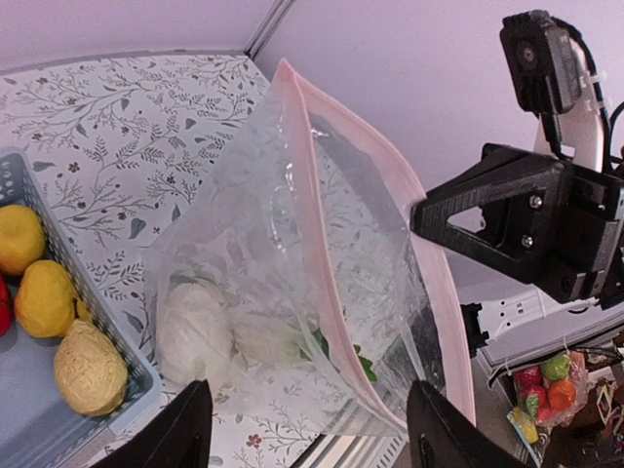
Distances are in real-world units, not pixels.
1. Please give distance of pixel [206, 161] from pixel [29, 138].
~27.9 centimeters
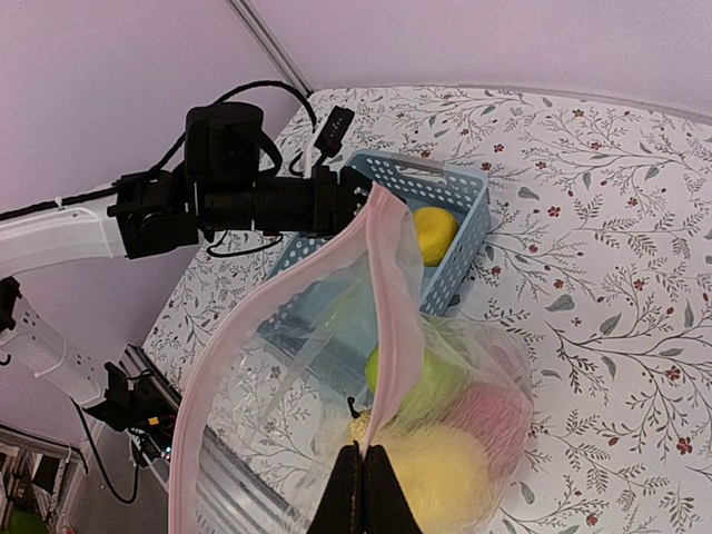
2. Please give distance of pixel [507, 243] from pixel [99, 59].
~74.5 centimeters
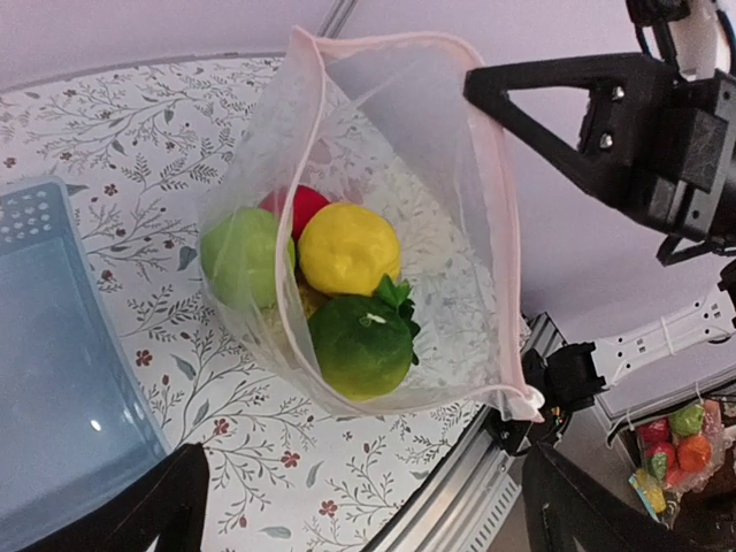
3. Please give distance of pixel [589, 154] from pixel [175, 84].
~58.1 centimeters
